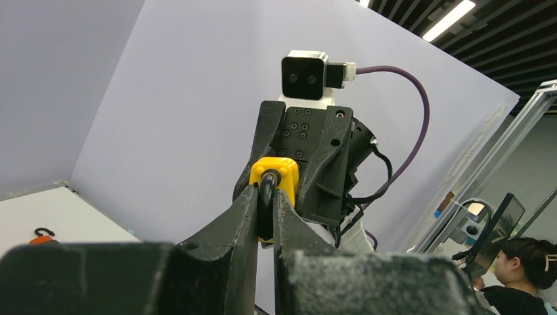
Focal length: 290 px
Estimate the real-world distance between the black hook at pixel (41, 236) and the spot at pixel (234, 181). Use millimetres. 499 millimetres
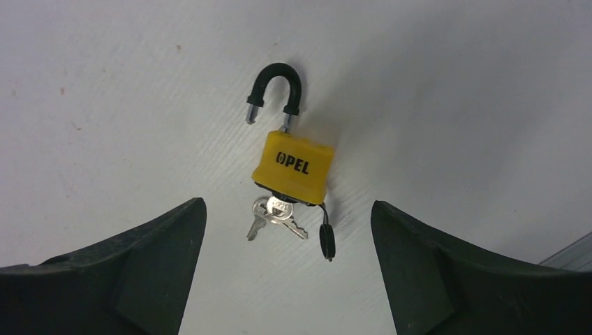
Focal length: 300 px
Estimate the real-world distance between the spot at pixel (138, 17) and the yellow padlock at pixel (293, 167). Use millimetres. 149 millimetres
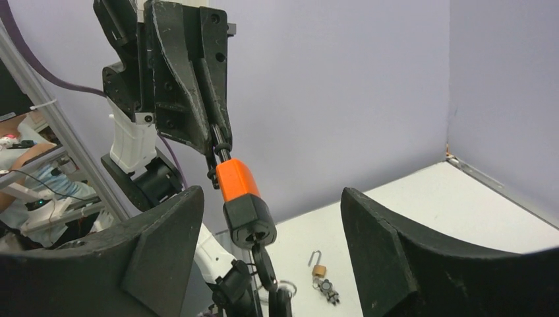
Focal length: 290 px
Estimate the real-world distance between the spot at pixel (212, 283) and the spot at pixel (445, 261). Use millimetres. 596 millimetres
